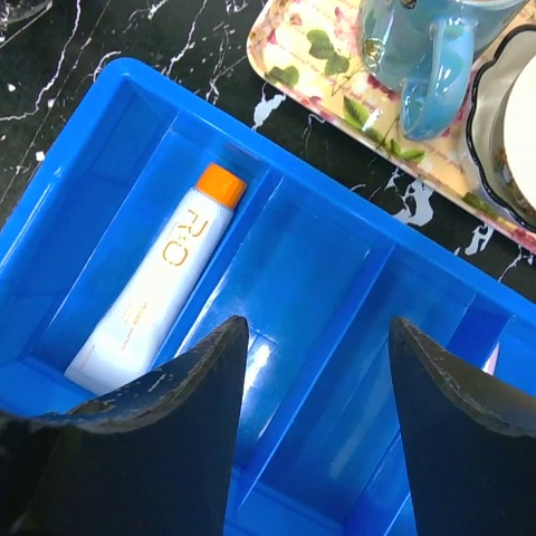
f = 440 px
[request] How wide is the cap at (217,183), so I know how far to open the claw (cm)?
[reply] 1.8 cm
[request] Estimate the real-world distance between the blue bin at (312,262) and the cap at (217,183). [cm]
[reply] 8.3 cm
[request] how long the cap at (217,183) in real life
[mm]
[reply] 27 mm
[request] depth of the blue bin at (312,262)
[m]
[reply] 0.303 m
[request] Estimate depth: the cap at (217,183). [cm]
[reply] 26.7 cm
